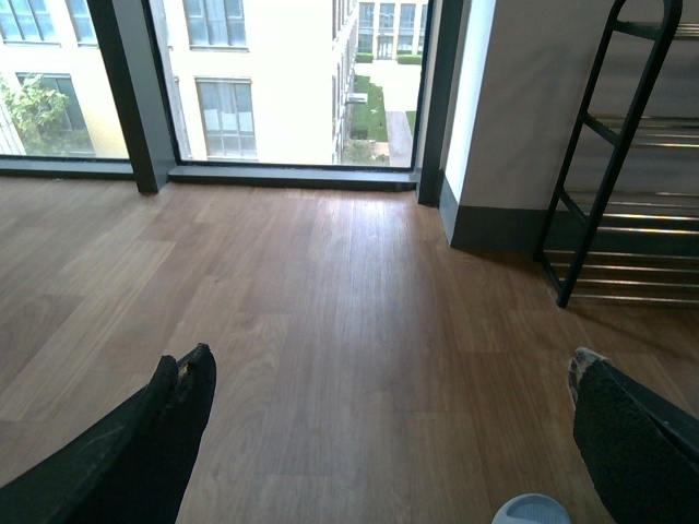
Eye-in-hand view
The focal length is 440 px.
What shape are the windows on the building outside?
Rectangular
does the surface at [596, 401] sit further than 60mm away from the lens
yes
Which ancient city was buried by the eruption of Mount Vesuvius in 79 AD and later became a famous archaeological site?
Pompeii was buried by the eruption of Mount Vesuvius in 79 AD.
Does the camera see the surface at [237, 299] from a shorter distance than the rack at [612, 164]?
no
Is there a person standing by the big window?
No, nobody is there.
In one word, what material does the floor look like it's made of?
Wood
